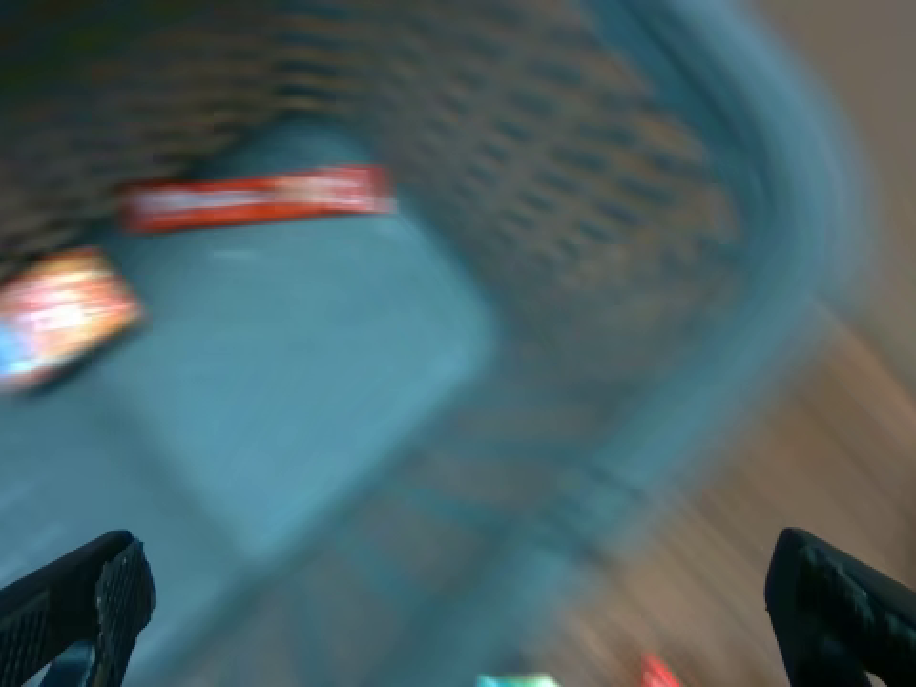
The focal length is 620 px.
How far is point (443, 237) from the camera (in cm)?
43.1
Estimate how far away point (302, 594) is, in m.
0.373
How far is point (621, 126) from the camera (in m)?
0.266
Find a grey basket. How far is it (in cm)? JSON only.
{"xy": [600, 264], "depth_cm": 32.4}
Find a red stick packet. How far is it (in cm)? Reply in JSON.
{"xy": [346, 189], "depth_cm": 41.7}
